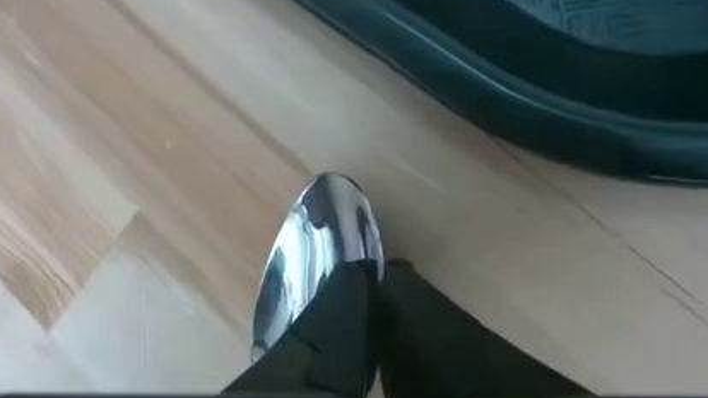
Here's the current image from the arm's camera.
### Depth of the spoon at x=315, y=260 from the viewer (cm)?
approximately 11.1 cm

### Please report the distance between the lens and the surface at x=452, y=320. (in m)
approximately 0.080 m

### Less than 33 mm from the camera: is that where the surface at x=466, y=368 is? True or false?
false

